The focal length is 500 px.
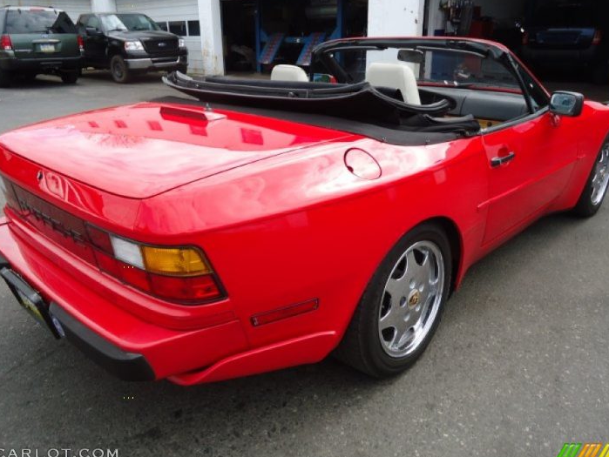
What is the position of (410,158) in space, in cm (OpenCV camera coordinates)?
(41, -27, 194)

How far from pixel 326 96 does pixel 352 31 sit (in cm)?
1204

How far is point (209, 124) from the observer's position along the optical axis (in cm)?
210

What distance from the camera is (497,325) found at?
2552mm

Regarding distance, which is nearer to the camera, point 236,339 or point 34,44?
point 236,339

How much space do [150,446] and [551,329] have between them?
6.36 ft

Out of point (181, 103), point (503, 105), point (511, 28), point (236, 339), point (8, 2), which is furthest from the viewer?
point (8, 2)

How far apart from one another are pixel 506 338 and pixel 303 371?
1012 mm

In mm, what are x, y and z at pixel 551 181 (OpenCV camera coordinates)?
(1476, -282, 3017)

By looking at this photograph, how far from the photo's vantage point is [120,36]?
1243 cm

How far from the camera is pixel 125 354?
1.46 meters

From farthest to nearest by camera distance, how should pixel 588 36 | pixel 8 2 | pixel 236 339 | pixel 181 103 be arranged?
pixel 8 2, pixel 588 36, pixel 181 103, pixel 236 339

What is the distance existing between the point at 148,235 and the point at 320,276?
569 millimetres

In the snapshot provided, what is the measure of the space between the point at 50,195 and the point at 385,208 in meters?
1.18

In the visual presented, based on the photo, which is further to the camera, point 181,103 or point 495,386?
point 181,103

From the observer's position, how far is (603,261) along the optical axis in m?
3.23

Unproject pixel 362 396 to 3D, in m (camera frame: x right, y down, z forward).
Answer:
(0.24, 0.69, 2.07)

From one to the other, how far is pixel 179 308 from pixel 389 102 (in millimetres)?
1163

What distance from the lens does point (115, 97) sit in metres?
10.8

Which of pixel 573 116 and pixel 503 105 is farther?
pixel 503 105

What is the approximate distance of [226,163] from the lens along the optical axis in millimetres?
1618

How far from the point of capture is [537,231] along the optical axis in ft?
12.2

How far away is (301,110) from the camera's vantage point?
2.22m
